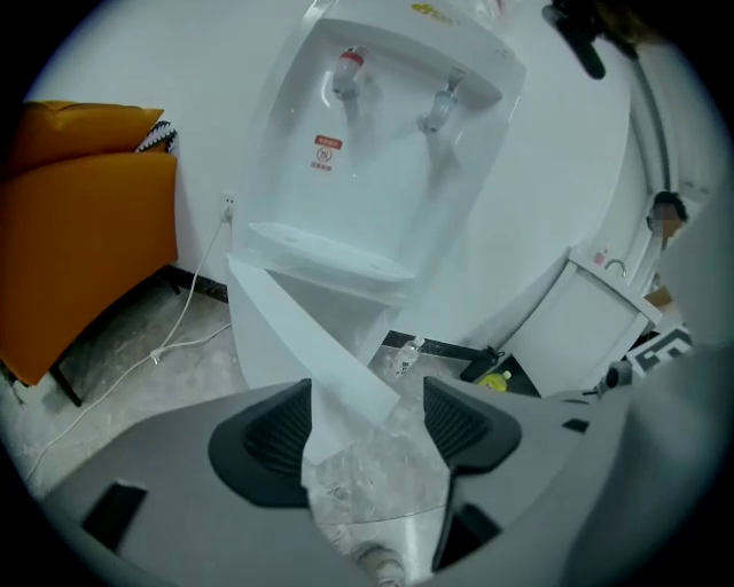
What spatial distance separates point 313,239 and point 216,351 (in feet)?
1.71

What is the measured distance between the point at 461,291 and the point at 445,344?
308mm

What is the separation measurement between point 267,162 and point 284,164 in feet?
0.07

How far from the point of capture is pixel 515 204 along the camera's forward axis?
1.436ft

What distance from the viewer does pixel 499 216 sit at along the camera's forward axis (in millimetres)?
462

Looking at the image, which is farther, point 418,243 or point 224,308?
point 224,308

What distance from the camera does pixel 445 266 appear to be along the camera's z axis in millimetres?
558

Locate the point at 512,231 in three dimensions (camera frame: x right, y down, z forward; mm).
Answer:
(516, -226, 487)

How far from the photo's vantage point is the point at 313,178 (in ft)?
0.64

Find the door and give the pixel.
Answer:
(304, 344)

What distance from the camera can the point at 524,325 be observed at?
69.6cm

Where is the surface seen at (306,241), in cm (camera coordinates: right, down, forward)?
(-7.6, -6.8, 20.9)

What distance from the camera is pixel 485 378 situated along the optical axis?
0.62m

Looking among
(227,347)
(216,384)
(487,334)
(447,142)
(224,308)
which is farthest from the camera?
(487,334)

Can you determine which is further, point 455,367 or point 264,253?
point 455,367

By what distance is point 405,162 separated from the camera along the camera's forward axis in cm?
18.9

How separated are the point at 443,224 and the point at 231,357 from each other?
643mm

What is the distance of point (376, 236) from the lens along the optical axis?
24.0cm
